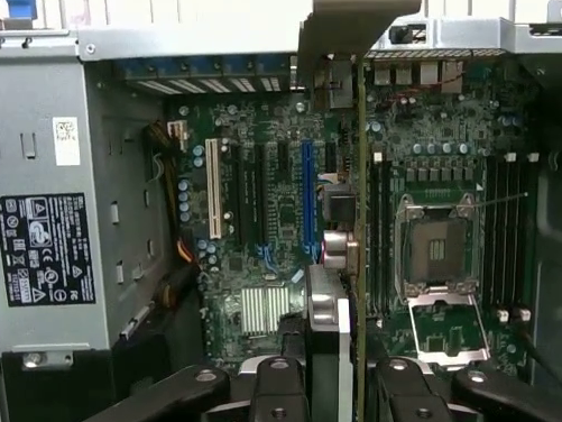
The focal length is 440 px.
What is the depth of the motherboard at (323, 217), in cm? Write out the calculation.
True size ≈ 31.9 cm
Endpoints: (178, 217), (533, 217)
Apparent size = 533 − 178 = 355 px
Depth = focal length × true size / apparent size = 440 × 31.9 / 355 = 39.5 cm
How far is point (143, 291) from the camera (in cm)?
31.8
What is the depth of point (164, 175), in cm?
37.3
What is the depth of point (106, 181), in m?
0.26
